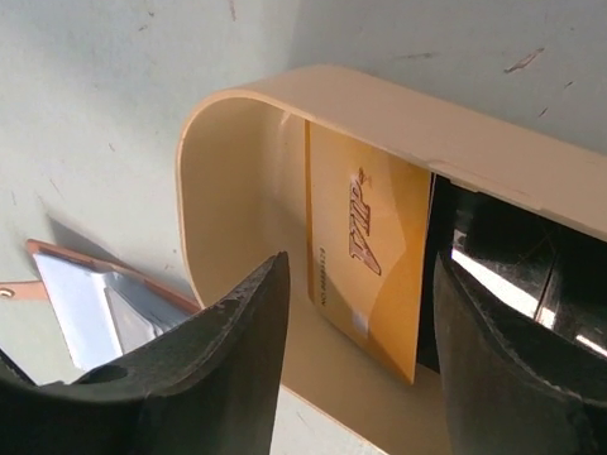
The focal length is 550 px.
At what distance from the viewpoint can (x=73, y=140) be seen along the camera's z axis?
299mm

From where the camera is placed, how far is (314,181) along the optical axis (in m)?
0.177

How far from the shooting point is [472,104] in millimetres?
146

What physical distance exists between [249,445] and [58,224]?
293mm

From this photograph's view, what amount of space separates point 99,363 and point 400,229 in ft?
0.946

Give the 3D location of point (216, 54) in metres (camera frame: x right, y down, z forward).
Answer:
(-0.031, -0.064, 0.202)

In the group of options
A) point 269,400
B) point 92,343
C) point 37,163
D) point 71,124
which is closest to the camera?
point 269,400

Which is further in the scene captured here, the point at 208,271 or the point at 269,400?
the point at 208,271

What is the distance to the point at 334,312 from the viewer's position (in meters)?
0.195

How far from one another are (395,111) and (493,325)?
0.062 m

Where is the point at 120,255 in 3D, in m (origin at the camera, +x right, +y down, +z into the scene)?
(-0.101, 0.016, 0.320)

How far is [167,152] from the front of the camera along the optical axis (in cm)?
24.9

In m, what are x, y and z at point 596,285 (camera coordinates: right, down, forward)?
(0.070, 0.014, 0.123)

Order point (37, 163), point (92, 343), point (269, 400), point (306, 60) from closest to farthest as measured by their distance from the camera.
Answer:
point (269, 400) → point (306, 60) → point (37, 163) → point (92, 343)

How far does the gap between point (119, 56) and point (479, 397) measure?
8.33 inches

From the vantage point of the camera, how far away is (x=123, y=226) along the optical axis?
304 mm

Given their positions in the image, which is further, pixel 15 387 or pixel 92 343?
pixel 92 343

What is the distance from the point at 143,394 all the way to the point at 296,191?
0.427ft

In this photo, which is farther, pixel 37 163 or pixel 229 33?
pixel 37 163

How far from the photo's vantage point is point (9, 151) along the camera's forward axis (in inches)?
13.95

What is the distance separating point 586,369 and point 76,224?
0.318 metres

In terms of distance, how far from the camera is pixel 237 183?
0.607 ft

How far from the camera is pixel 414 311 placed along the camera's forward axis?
0.531 ft
